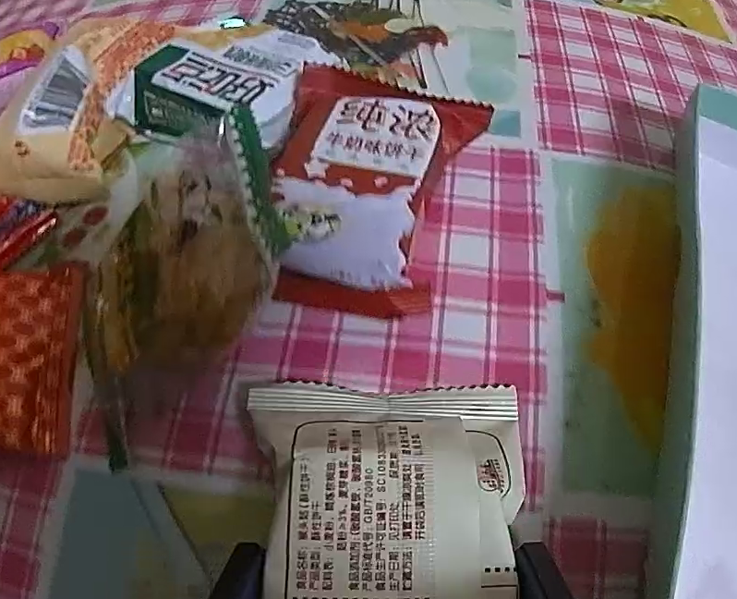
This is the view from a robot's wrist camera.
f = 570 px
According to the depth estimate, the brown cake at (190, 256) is 11.7 centimeters from the camera.
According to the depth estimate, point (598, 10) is 24.8 centimeters from the camera.
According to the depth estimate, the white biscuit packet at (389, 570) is 9.6 centimeters from the camera.
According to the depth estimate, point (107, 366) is 12.4 centimeters from the camera.
